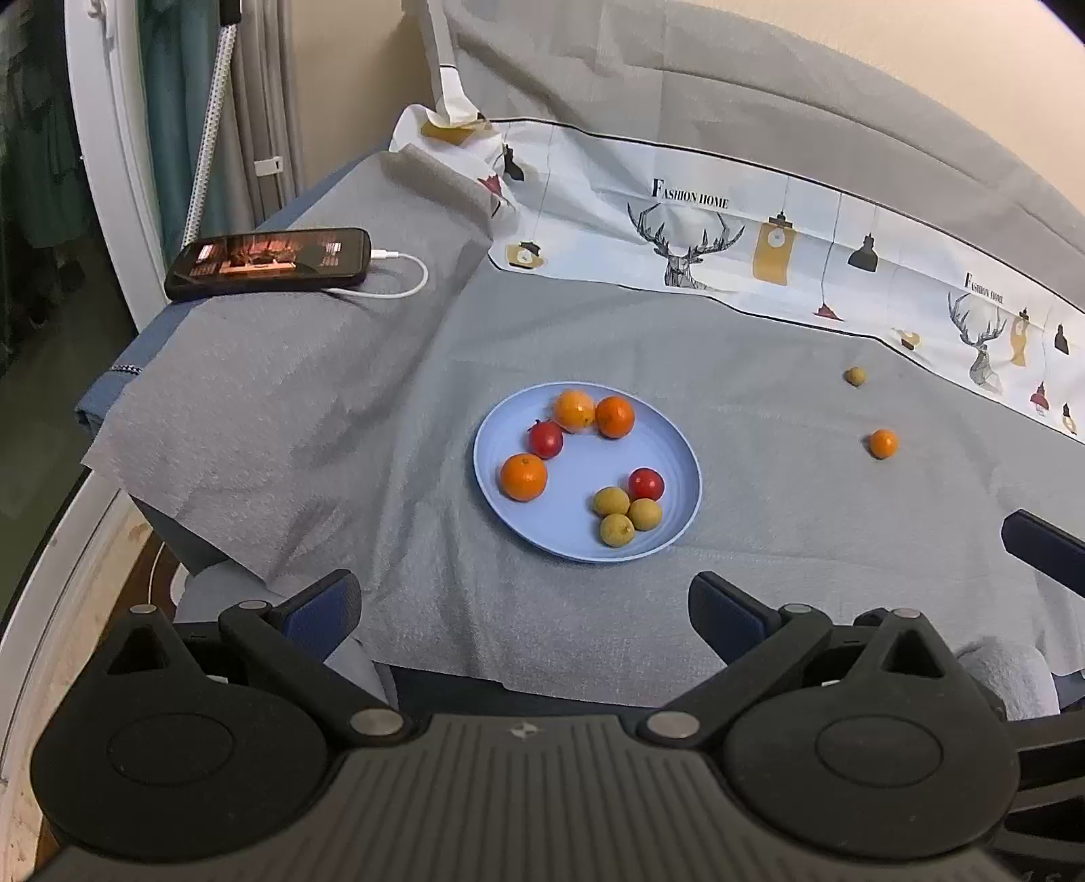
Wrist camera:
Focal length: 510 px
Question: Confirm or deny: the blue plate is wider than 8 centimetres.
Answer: yes

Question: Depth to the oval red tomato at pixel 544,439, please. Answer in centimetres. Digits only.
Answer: 43.3

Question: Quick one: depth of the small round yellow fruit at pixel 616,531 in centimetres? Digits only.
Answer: 38.0

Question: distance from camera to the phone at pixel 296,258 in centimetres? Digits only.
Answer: 32.8

